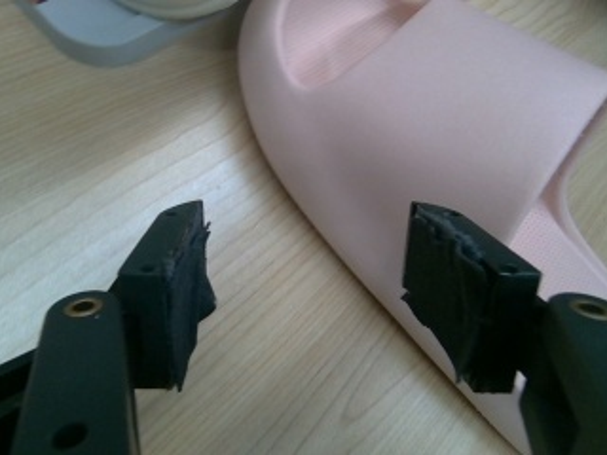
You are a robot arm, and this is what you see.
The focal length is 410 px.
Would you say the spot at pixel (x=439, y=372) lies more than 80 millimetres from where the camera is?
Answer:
yep
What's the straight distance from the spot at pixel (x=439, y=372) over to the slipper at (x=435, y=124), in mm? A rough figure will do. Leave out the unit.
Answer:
104
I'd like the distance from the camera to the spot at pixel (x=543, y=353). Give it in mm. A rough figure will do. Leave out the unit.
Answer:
74
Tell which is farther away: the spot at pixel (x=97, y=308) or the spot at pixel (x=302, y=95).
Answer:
spot at pixel (x=302, y=95)
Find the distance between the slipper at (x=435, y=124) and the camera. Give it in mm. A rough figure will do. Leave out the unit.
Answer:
135
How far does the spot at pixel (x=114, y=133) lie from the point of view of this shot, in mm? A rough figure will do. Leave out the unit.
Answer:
155
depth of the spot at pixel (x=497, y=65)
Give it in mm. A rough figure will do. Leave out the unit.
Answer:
141
